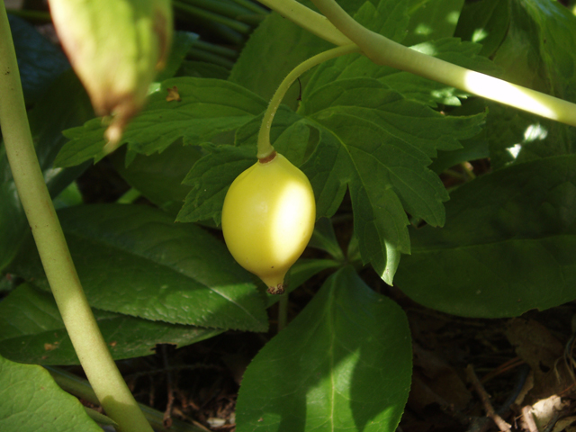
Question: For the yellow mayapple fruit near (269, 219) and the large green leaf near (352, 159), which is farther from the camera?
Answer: large green leaf

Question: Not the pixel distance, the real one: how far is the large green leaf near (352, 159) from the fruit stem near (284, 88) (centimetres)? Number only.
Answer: 5.2

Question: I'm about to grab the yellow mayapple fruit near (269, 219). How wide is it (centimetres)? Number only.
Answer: 2.8

